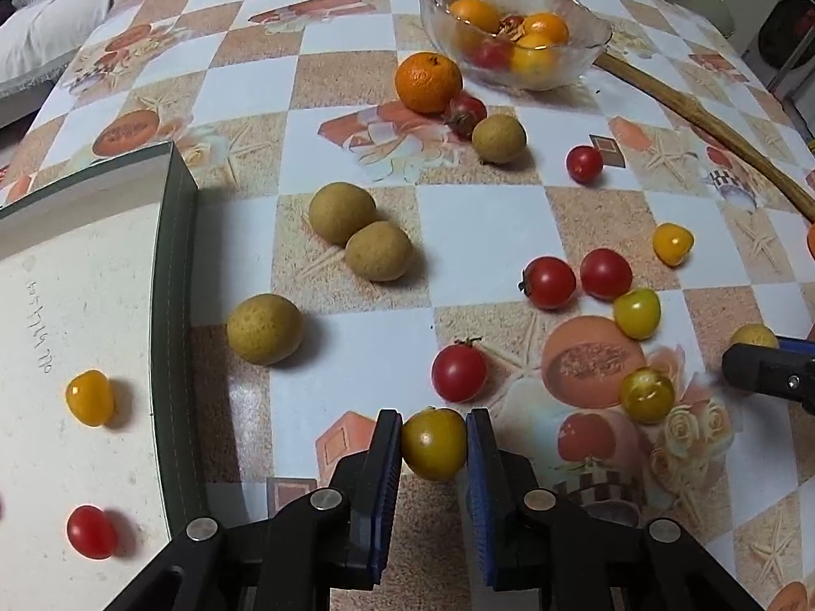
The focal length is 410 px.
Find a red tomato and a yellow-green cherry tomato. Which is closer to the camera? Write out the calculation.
Red tomato: pixel (459, 372), depth ≈ 13.8 cm
Yellow-green cherry tomato: pixel (434, 442), depth ≈ 10.6 cm
Compare the depths: 10.6 < 13.8
Closer: yellow-green cherry tomato
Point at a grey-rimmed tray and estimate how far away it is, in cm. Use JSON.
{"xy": [179, 288], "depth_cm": 14.6}
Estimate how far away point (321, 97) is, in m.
0.206
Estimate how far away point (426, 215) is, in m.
0.181
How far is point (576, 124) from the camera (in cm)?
22.2
